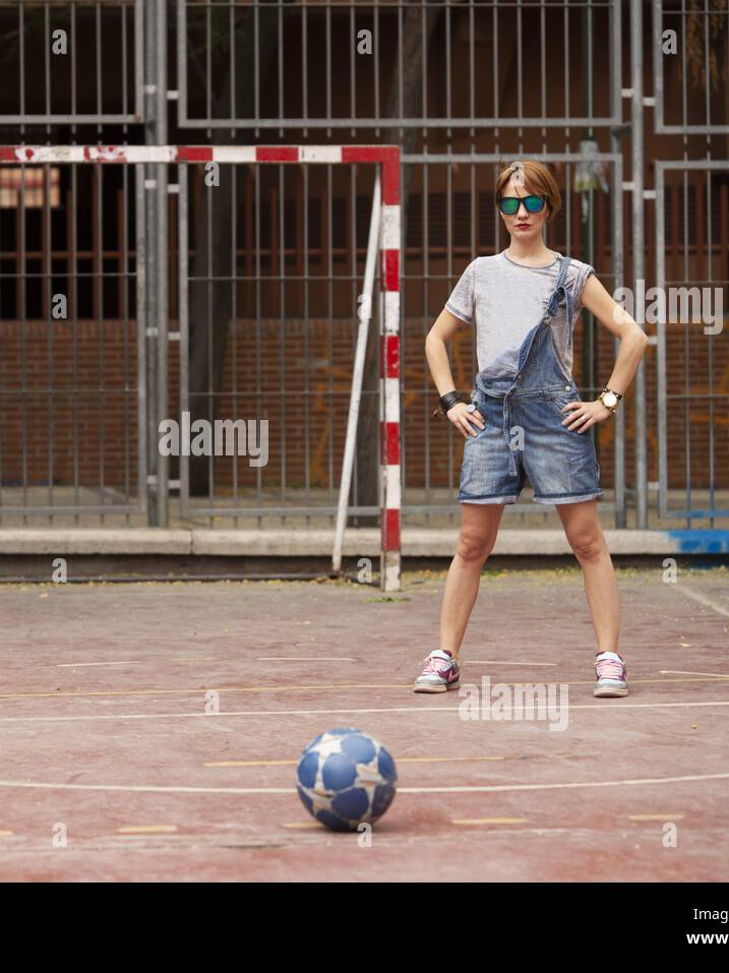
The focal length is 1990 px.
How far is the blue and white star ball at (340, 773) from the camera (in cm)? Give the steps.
Edges: (346, 728), (346, 832)
True span ≈ 28.3 cm
Span in pixels = 832 - 728 = 104 px
Distance from the camera = focal length × true span / span in pixels = 1990 × 28.3 / 104 = 541.5 cm
